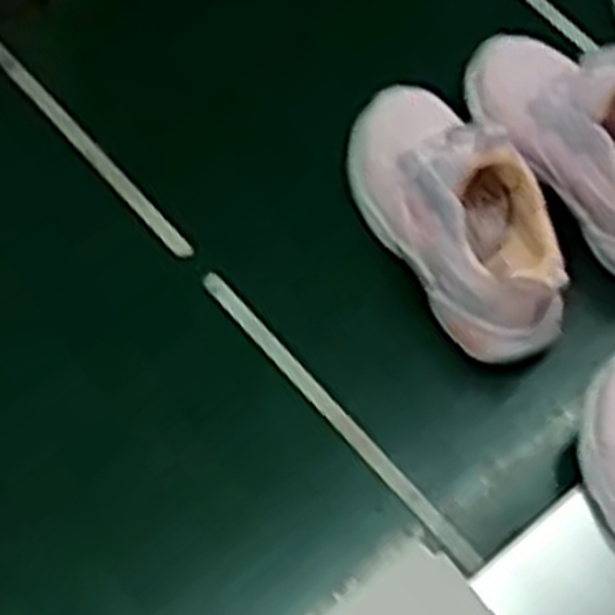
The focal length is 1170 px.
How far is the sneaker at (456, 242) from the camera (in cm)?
70.4
